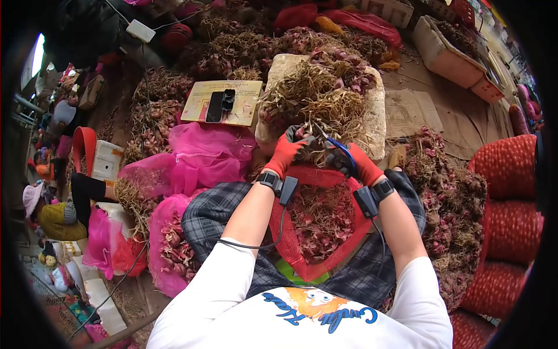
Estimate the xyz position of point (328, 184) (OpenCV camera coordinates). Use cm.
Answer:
(15.9, 4.1, 53.3)

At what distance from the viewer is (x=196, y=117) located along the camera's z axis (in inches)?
29.87

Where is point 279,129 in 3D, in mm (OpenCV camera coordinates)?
(9, -132, 563)

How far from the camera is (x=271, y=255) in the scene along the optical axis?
2.472ft

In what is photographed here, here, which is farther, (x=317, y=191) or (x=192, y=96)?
(x=192, y=96)

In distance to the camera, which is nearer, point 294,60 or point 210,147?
point 294,60

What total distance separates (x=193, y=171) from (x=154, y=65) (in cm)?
94.5

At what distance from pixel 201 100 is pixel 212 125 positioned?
6.58 inches

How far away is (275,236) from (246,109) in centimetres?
52.6

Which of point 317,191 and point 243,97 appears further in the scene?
point 243,97

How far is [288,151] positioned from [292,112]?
162 millimetres

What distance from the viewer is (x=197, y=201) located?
0.46 meters

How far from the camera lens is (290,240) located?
494mm

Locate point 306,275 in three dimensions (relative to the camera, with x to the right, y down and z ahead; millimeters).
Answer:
(88, 313, 461)

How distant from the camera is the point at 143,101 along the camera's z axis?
2.661 feet

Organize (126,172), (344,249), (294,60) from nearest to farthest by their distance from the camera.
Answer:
1. (344,249)
2. (294,60)
3. (126,172)

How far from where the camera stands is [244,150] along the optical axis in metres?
0.75

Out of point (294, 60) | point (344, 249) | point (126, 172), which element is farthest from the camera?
point (126, 172)

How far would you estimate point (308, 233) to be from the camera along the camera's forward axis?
52.7cm

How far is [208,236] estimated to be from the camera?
40.1cm

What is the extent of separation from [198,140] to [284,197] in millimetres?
511

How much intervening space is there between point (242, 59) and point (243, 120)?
1.366 ft

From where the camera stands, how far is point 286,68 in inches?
23.67
